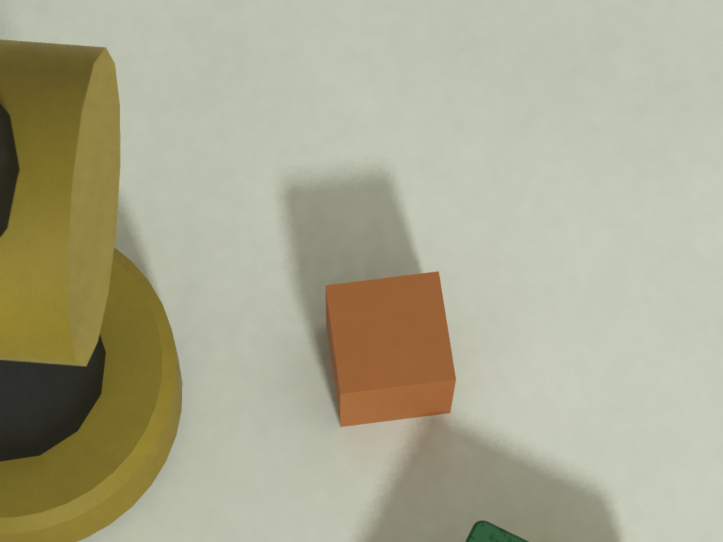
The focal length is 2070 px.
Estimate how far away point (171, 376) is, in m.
0.64
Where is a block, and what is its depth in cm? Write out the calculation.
Pixel: (390, 348)
Edge pixels: (330, 356), (449, 341)
Size in the image = sqrt((449 - 330)**2 + (356 - 341)**2) = 120 px
Physical size ~ 3.7 cm
Distance from the camera = focal length * physical size / size in the image = 2070 * 3.7 / 120 = 63.8 cm
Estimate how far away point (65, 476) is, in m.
0.63
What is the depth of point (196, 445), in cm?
66.9
